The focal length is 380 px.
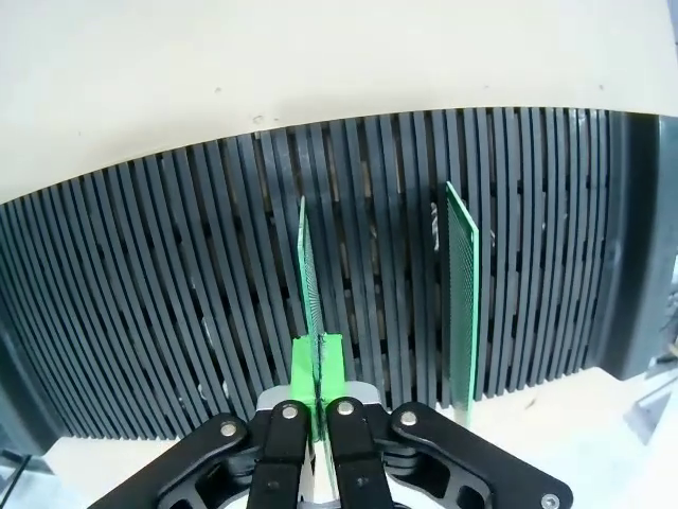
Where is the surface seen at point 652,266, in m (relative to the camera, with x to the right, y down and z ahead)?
(0.191, 0.003, 0.180)

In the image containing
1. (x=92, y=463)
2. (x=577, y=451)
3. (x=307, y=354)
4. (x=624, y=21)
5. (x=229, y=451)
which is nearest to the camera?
(x=229, y=451)

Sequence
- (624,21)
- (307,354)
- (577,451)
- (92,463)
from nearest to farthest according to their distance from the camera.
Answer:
(307,354) < (624,21) < (92,463) < (577,451)

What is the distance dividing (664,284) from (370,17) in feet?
0.781

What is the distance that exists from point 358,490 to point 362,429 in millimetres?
22

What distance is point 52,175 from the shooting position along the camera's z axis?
178 millimetres

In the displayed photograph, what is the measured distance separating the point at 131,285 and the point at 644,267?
0.976 feet

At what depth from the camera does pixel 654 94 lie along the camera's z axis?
18.5cm

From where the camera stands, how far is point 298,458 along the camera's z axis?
0.272ft

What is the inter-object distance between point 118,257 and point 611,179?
0.278m

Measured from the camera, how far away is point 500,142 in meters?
0.172

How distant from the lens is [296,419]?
9.8cm

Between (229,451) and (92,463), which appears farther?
(92,463)

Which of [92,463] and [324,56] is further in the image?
[92,463]

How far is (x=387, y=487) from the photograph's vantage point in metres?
0.073

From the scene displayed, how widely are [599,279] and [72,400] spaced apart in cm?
35.9

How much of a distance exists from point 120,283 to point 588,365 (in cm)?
30.6

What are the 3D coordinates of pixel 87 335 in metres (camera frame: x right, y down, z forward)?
(-0.153, 0.044, 0.194)

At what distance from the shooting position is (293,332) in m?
0.203

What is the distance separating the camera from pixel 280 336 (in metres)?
0.202

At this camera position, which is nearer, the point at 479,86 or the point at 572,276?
the point at 479,86

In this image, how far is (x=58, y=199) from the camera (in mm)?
163

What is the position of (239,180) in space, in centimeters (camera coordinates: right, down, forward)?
(-4.6, -3.7, 17.0)
